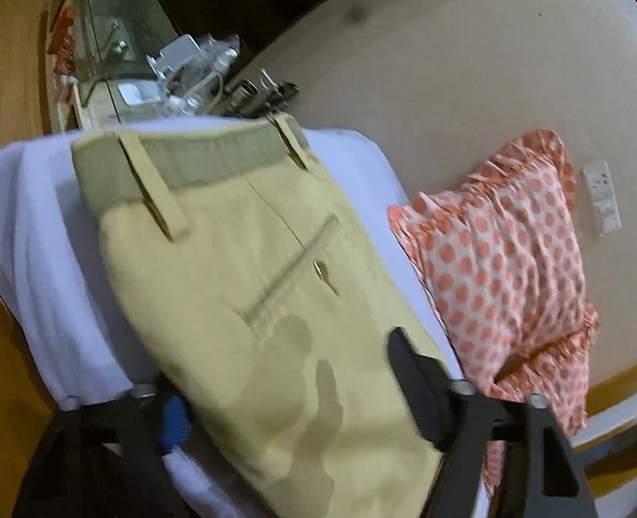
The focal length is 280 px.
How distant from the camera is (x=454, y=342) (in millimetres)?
448

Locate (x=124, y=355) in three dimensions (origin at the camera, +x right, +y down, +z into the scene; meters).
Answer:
(-0.076, 0.038, 0.086)

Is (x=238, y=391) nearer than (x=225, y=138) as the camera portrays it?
Yes

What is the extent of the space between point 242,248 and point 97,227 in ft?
0.223

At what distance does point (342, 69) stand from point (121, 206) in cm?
63.0

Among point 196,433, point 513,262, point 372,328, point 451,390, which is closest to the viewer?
point 451,390

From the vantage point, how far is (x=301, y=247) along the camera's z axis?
0.535ft

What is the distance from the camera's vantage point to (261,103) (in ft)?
1.754

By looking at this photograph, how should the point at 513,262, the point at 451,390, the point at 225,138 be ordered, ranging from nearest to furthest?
the point at 451,390 < the point at 225,138 < the point at 513,262

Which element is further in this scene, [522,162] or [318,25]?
[318,25]

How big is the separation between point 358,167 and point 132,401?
14.18 inches

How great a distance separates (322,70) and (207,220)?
0.614 meters

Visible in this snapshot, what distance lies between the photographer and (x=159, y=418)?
0.064m

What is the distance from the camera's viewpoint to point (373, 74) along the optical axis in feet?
1.704

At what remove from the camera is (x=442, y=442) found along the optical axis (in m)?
0.062

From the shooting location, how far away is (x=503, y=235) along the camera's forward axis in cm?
41.5

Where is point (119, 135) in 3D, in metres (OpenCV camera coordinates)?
(-0.083, -0.053, 0.088)

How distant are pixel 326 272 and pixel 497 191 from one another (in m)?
0.437

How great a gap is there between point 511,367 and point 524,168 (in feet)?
1.630

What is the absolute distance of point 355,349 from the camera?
0.163m

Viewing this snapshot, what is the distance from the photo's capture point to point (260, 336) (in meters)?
0.114

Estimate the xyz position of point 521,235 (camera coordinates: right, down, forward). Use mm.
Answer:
(377, -44, 418)

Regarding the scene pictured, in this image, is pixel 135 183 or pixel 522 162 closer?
pixel 135 183
